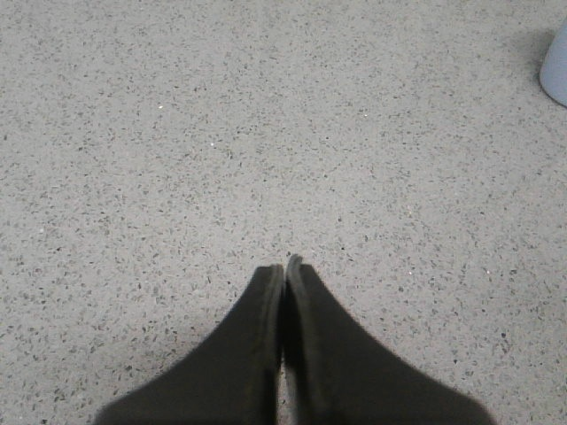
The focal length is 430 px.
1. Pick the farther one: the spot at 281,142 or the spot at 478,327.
the spot at 281,142
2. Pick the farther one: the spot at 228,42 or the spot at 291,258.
the spot at 228,42
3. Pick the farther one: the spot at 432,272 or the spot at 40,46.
the spot at 40,46
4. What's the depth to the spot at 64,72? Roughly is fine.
~32 cm
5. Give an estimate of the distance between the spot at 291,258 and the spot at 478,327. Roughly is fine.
~11 cm
